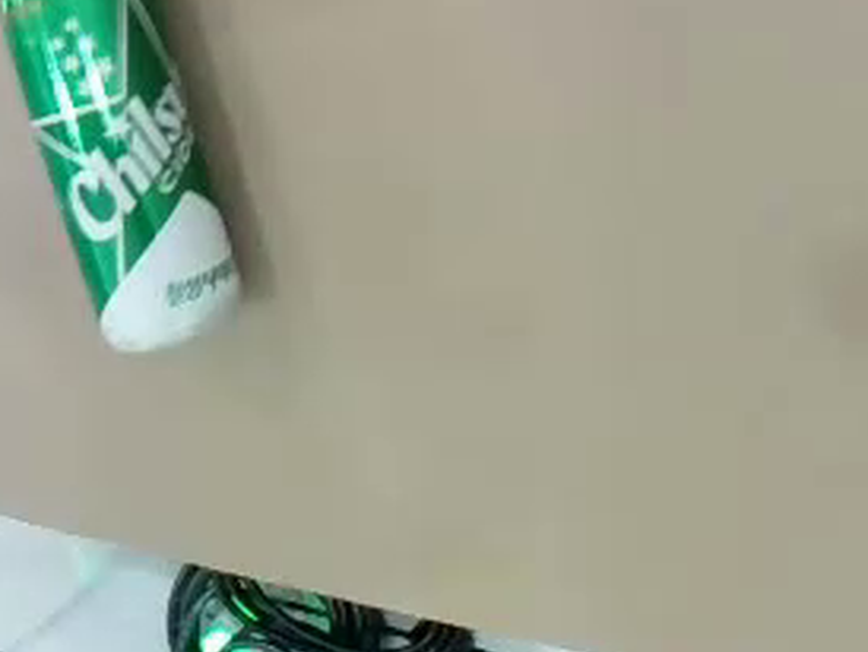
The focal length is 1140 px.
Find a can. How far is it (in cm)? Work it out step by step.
Location: (118, 147)
Opposite edges: (46, 171), (195, 126)
Size in pixels = √((195 − 46)² + (171 − 126)²) = 156 px
True size ≈ 5.2 cm
Depth = focal length × true size ÷ size in pixels = 1140 × 5.2 ÷ 156 = 38.0 cm
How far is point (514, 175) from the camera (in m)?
0.31
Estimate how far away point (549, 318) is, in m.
0.33
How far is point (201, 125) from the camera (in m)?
0.38
